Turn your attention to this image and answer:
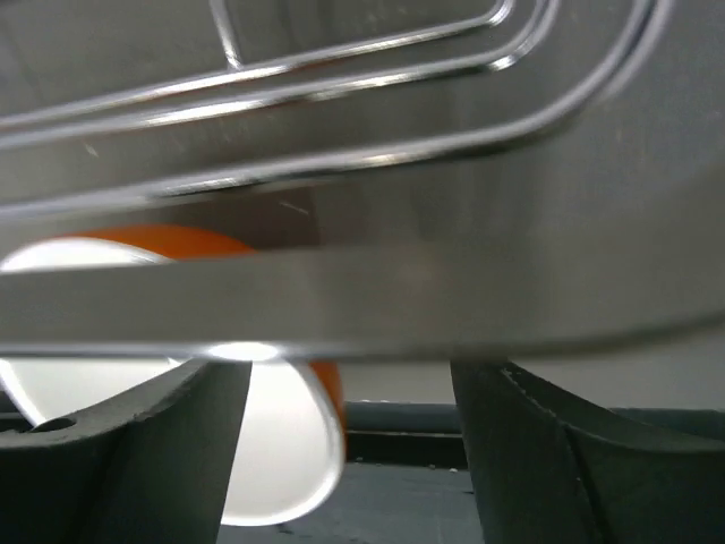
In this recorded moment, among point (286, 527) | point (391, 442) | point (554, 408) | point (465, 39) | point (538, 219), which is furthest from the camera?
point (286, 527)

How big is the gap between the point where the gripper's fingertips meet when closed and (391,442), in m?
0.091

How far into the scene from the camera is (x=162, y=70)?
0.135m

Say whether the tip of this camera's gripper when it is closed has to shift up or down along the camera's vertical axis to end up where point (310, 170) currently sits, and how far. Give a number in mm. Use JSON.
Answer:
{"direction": "up", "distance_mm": 54}

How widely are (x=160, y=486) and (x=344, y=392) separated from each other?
0.392 feet

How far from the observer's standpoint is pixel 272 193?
5.87 inches

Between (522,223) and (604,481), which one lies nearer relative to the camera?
(604,481)

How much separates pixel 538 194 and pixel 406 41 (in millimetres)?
56

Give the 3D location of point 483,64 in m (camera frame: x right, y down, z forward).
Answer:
(0.031, -0.055, 0.114)

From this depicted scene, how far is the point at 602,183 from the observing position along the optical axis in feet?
0.404

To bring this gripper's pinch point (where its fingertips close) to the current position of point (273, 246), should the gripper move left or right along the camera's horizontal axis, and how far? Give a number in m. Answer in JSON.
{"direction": "left", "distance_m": 0.028}

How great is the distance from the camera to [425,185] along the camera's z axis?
0.135m

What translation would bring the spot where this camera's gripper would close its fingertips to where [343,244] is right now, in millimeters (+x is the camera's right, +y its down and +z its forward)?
(-3, -31, 4)

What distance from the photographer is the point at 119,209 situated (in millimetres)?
168

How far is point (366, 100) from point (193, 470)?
0.339 ft

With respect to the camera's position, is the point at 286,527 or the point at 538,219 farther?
the point at 286,527

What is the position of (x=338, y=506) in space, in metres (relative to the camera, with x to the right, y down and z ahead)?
(-0.013, 0.122, 0.234)

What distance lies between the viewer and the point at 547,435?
0.236 feet

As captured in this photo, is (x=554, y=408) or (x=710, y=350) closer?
(x=554, y=408)

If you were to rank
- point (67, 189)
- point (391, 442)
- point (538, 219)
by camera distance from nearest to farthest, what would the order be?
point (538, 219), point (67, 189), point (391, 442)

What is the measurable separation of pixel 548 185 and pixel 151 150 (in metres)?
0.129

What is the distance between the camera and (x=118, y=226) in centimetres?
17.3

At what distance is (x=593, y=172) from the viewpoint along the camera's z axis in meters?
0.122

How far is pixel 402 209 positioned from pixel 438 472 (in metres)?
0.131

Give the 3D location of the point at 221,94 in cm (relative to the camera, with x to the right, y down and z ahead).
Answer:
(-4.3, -5.5, 13.5)

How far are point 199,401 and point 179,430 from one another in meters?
0.011

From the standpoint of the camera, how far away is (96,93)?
5.69 inches
